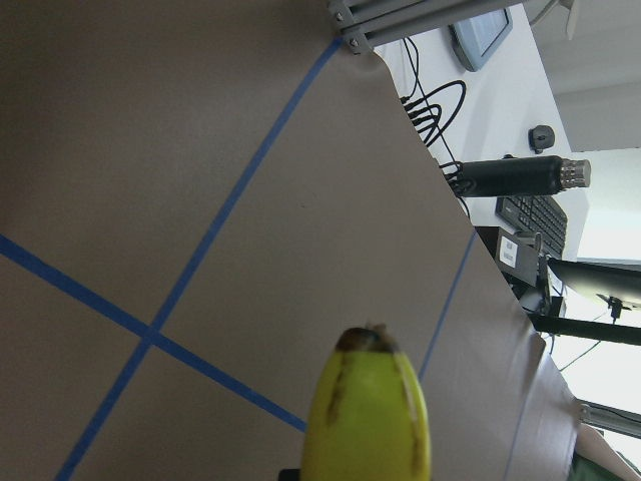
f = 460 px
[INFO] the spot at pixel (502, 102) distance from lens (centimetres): 105.8
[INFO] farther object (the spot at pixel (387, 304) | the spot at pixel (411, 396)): spot at pixel (387, 304)
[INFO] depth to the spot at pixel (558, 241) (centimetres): 131.2
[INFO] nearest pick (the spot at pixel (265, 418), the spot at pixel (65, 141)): spot at pixel (65, 141)
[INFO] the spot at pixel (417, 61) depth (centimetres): 80.1
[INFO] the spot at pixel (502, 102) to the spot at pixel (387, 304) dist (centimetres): 68.9
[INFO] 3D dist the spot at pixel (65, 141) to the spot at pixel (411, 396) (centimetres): 28.9
